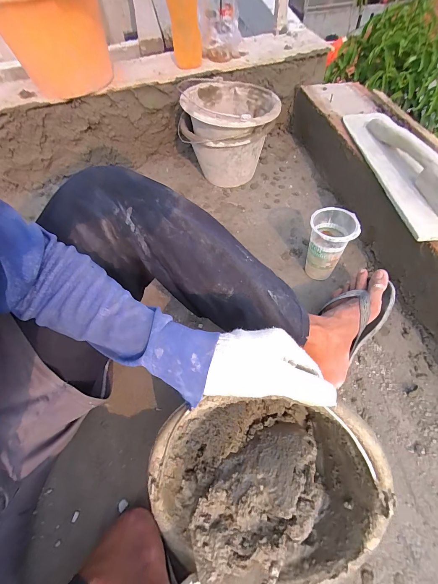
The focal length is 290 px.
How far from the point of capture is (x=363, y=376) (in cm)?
55.3

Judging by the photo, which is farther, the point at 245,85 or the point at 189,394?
the point at 245,85

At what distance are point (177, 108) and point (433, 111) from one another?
217.6 cm

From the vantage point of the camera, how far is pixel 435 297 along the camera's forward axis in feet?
1.803

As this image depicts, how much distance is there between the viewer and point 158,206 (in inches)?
16.31

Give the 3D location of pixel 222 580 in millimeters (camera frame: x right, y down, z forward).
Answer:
(3, 264, 268)

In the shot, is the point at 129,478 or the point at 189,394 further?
the point at 129,478

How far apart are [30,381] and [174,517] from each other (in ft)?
0.810

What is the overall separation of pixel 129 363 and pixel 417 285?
22.46 inches

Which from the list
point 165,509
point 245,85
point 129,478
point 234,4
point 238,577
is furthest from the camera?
point 245,85

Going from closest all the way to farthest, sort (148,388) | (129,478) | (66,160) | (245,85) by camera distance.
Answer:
1. (129,478)
2. (148,388)
3. (245,85)
4. (66,160)

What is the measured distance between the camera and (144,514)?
0.427 metres

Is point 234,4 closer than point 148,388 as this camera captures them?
No

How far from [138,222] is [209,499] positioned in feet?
1.109

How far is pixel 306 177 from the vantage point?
880 millimetres

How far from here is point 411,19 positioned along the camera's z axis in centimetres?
184.0

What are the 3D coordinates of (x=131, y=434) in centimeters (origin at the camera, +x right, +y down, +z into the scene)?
(-15.8, 25.6, 52.5)

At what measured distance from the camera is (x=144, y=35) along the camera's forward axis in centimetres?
158.4

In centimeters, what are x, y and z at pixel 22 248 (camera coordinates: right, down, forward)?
(-20.1, -4.4, 29.7)

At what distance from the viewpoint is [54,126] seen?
78.2 cm

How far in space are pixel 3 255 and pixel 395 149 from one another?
0.768m

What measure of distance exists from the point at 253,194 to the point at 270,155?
192 mm

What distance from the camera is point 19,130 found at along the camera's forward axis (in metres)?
0.777
